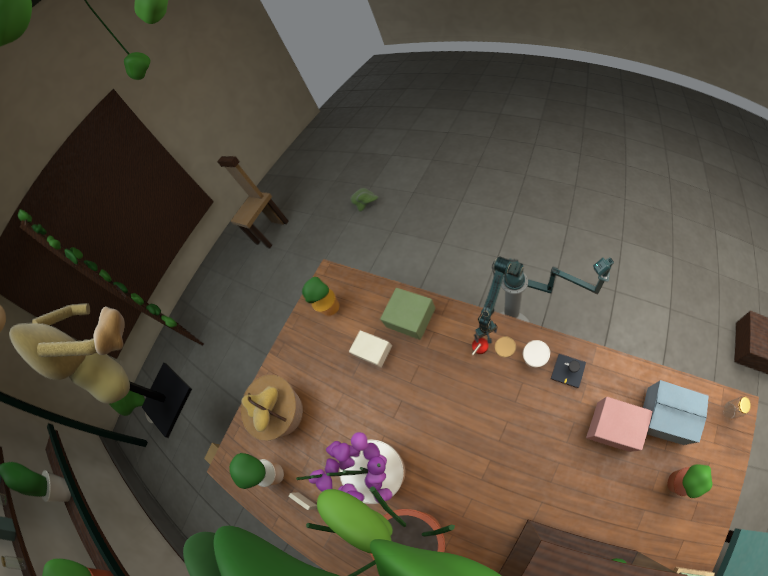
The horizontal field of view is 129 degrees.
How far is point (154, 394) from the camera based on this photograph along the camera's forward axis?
2381mm

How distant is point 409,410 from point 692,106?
242.71 inches

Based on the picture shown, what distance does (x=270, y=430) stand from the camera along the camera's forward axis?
1.936 meters

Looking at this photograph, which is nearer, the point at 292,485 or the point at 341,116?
the point at 292,485

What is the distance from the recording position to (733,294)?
2112 millimetres

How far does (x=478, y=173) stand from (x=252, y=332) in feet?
10.495

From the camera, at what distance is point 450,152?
160.43 inches

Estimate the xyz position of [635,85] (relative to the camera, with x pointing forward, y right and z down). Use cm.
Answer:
(381.0, 413.3, -332.7)

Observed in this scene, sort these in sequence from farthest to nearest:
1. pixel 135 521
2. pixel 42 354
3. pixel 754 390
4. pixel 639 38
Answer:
pixel 639 38, pixel 135 521, pixel 754 390, pixel 42 354

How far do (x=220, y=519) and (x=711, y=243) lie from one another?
5.906 metres

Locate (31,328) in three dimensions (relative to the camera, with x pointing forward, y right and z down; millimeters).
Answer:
(1348, -2291, 263)

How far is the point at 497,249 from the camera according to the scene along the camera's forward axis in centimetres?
321.0

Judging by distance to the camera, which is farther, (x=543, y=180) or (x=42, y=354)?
(x=543, y=180)

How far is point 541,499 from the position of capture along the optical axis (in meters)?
1.454

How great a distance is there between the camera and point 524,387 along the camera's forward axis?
1791 millimetres

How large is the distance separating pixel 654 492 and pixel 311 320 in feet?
8.358

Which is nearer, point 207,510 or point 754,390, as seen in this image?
point 754,390

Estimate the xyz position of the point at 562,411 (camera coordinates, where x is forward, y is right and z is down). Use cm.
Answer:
(165.1, 100.6, 69.6)

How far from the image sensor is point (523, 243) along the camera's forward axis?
3.151 meters

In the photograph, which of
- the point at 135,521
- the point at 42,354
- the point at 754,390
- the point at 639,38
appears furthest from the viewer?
the point at 639,38

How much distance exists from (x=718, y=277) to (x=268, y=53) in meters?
6.625

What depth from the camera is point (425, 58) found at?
18.696 feet

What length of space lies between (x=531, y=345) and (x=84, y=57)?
16.786 ft
